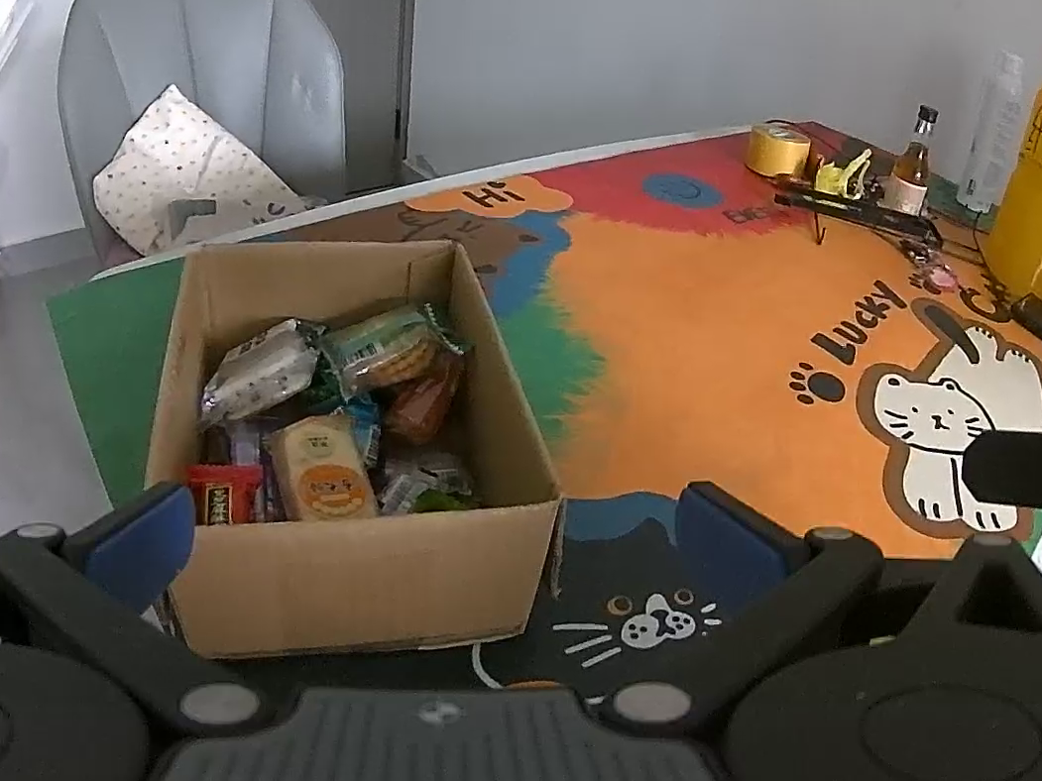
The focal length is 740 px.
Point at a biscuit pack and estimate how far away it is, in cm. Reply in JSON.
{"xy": [321, 483], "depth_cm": 31.3}
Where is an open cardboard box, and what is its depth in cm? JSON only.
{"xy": [346, 572], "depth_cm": 25.3}
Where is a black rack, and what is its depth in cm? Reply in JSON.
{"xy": [862, 215], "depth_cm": 73.4}
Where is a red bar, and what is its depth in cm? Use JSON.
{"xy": [224, 493], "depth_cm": 30.2}
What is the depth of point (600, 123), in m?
1.616
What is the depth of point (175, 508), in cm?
12.5
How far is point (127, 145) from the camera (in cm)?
100.2
